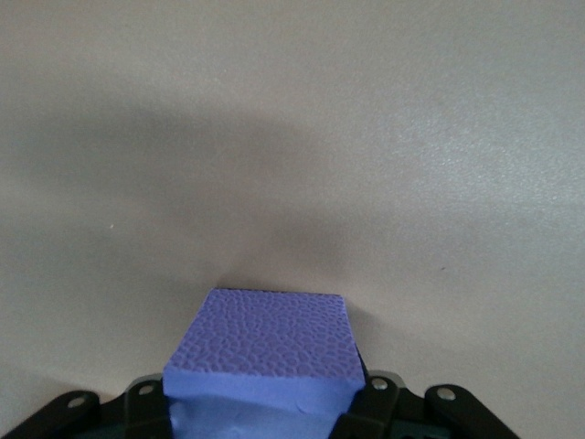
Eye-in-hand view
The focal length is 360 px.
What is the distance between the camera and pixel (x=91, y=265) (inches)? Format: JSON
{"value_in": 6.5}
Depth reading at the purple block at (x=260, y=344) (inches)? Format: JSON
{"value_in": 4.6}
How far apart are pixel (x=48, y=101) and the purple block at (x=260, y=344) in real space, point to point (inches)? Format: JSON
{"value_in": 5.4}
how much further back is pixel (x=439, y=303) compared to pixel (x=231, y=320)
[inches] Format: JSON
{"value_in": 1.0}
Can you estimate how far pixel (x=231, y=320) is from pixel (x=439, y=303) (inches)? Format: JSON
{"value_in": 3.6}
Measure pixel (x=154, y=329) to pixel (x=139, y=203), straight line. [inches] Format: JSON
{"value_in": 2.4}
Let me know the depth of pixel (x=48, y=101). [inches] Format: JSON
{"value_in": 6.0}
